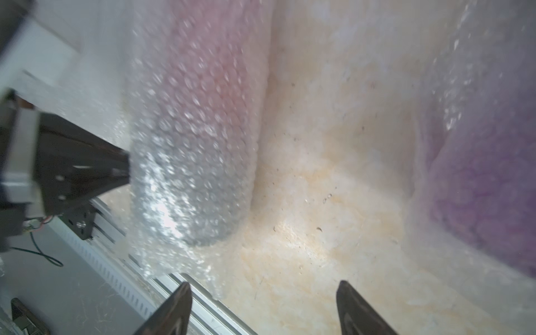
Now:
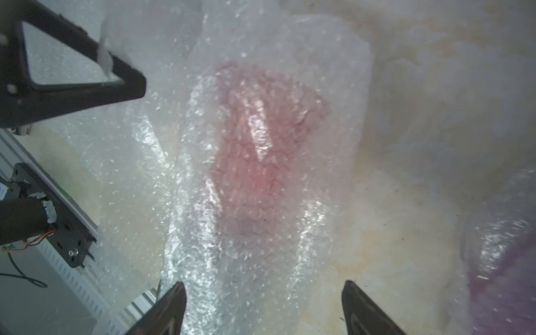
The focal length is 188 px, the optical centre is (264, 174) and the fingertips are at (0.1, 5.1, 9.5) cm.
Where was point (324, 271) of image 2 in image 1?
[294, 184]
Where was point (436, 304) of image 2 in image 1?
[407, 187]
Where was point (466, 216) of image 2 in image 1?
[420, 83]
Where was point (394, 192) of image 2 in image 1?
[346, 81]
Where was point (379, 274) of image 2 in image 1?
[346, 172]
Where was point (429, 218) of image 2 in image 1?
[385, 97]
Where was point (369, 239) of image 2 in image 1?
[331, 137]
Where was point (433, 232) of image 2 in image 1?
[392, 111]
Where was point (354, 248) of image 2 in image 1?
[318, 151]
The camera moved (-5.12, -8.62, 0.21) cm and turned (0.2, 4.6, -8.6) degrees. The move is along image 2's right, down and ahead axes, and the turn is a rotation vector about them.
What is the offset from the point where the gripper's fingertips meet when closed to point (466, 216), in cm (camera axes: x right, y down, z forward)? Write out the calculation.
Match in image 1: (420, 83)
Lens distortion: small, but non-square pixels can throw off triangulation
Depth ≈ 16.7 cm
Right of the camera ≈ 18.0 cm
Down from the camera ≈ 3.5 cm
From the fingertips = (right, down, depth) − fingertips = (18.0, 3.5, 16.7) − (0.1, 5.1, 9.5) = (17.9, -1.6, 7.2) cm
Between the fingers? no
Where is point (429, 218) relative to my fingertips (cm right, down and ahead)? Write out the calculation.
Match in image 1: (385, 97)
Lens distortion: small, but non-square pixels can throw off triangulation
Depth ≈ 17.5 cm
Right of the camera ≈ 15.4 cm
Down from the camera ≈ 3.8 cm
From the fingertips = (right, down, depth) − fingertips = (15.4, 3.8, 17.5) − (0.1, 5.1, 9.5) = (15.3, -1.3, 8.0) cm
Between the fingers? no
